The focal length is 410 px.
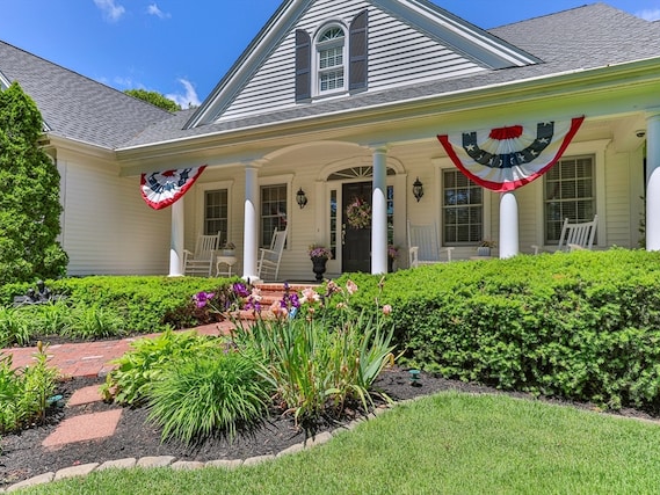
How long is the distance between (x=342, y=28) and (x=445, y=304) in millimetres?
6295

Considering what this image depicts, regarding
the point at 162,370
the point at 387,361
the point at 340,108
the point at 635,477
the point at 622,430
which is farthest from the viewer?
the point at 340,108

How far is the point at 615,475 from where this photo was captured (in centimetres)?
206

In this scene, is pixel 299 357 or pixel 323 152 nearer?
pixel 299 357

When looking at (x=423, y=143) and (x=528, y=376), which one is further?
(x=423, y=143)

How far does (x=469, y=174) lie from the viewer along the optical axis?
5.71 metres

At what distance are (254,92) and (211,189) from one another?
9.14 feet

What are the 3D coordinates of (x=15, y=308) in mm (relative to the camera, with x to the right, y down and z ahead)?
(-4660, 912, 6216)

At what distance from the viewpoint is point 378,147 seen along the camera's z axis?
646cm

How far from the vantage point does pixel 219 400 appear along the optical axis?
2682mm

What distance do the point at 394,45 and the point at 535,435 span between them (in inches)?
266

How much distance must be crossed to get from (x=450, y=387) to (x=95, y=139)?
8563 millimetres

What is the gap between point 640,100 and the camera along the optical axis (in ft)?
15.5

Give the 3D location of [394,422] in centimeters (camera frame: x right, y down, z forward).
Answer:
(44, 117, 274)

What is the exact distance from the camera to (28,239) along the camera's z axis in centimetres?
690

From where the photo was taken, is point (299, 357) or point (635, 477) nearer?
point (635, 477)

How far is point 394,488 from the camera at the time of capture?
1998 mm

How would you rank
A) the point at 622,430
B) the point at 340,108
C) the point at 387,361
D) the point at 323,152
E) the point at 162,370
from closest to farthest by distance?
1. the point at 622,430
2. the point at 162,370
3. the point at 387,361
4. the point at 340,108
5. the point at 323,152

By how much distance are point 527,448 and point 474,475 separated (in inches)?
19.8

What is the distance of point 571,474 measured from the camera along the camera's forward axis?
209 cm

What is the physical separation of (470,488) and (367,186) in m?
6.99

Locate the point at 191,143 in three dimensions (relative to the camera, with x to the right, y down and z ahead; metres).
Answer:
(-2.61, -1.98, 7.87)

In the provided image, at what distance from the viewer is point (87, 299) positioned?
6.43 meters
